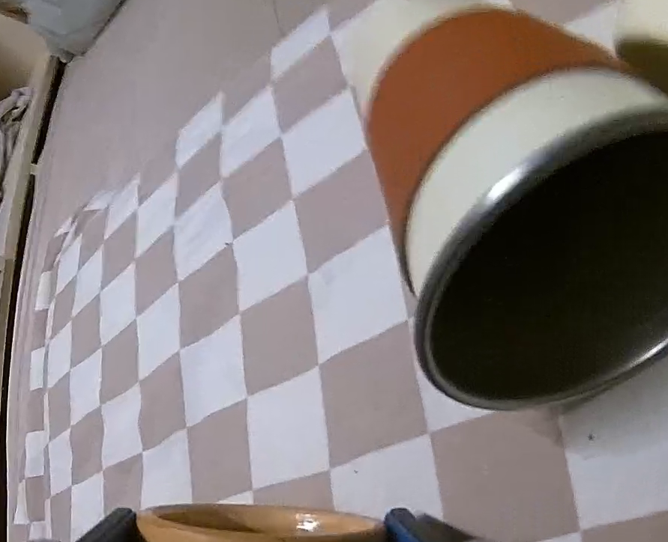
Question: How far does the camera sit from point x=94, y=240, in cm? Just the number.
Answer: 37.0

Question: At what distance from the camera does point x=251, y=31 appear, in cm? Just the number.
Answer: 48.0

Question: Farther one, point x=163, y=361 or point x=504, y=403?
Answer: point x=163, y=361

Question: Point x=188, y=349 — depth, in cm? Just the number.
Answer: 25.9

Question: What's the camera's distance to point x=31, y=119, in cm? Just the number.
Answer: 76.7

